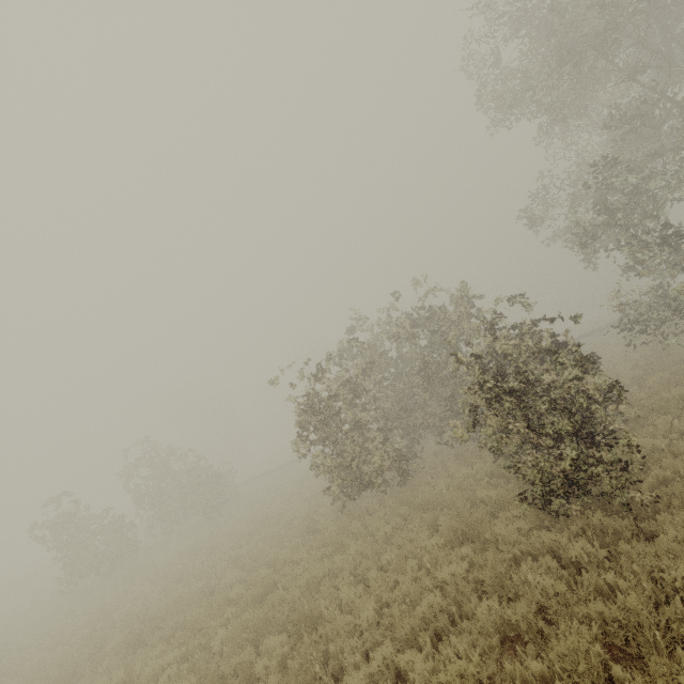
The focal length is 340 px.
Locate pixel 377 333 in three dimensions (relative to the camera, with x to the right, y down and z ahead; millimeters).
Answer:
(1626, -364, 15531)

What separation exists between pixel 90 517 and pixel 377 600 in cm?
2150

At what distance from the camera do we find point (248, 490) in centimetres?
3098

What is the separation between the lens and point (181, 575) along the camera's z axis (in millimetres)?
14289

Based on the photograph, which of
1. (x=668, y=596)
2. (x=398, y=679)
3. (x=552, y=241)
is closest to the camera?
(x=668, y=596)

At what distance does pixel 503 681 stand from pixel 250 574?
8.21 meters

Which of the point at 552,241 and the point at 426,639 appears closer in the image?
the point at 426,639

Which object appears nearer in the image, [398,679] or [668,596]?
[668,596]

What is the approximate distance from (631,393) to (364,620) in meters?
12.4

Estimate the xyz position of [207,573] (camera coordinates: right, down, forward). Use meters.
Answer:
(-5.14, 8.87, 13.12)

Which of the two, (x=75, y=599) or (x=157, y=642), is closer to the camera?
(x=157, y=642)

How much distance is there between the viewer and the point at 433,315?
14.2m

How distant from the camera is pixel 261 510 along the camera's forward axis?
19.3 m

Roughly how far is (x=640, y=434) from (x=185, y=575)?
643 inches

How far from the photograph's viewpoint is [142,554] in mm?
23266

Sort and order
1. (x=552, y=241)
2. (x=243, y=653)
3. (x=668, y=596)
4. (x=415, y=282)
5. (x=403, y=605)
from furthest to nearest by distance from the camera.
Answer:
(x=552, y=241) → (x=415, y=282) → (x=243, y=653) → (x=403, y=605) → (x=668, y=596)

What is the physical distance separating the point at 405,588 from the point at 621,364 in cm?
1658

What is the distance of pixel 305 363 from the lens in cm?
1026

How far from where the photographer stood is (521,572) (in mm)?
5871

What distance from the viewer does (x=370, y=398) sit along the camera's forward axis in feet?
43.1

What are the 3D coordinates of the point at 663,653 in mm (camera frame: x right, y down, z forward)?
(3797, 3683, 4043)
